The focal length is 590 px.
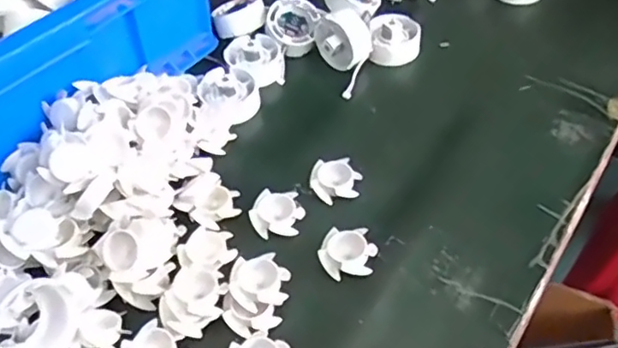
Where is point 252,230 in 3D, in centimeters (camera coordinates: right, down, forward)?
(-4.3, 4.3, 44.7)

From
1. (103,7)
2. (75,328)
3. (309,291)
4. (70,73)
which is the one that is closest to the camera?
(75,328)

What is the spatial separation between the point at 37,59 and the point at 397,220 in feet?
0.963

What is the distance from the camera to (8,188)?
45.5cm

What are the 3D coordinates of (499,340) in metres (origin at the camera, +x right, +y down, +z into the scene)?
(0.124, 0.109, 0.385)

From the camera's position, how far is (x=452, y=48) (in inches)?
23.41

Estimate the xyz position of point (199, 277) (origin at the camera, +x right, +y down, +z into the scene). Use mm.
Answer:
(-76, 71, 405)

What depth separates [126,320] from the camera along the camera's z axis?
40.3cm

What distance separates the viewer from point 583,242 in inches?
52.78

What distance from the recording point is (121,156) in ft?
1.450

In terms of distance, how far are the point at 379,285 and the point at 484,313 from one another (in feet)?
0.236

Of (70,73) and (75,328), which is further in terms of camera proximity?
(70,73)

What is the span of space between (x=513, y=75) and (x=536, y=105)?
1.78 inches

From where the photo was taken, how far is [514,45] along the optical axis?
1.986 ft

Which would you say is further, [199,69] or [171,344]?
[199,69]

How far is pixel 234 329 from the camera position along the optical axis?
395 mm

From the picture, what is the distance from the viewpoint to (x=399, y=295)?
1.341ft

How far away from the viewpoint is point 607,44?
1.949ft

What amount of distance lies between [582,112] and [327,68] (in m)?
0.237

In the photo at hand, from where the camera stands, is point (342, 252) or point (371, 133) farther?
point (371, 133)

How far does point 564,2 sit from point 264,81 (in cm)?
33.7

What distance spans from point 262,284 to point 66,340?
0.129 m

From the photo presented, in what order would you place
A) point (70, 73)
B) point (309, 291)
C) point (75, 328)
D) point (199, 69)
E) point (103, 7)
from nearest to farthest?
point (75, 328), point (309, 291), point (103, 7), point (70, 73), point (199, 69)
